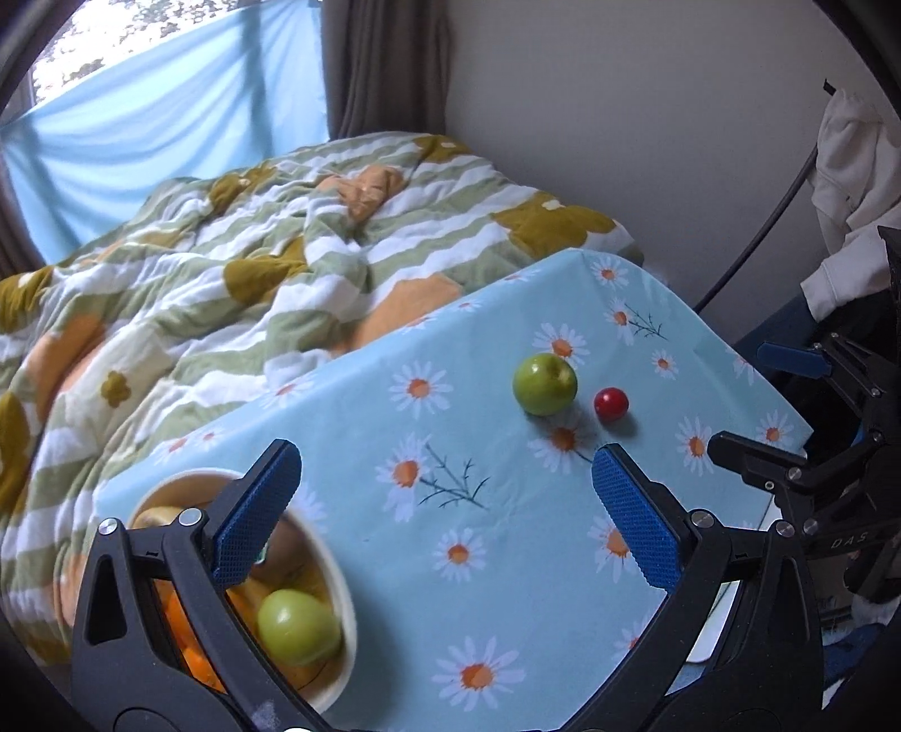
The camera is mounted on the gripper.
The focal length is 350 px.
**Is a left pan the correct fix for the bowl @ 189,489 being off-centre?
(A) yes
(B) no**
A

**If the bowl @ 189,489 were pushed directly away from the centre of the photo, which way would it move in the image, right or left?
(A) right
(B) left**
B

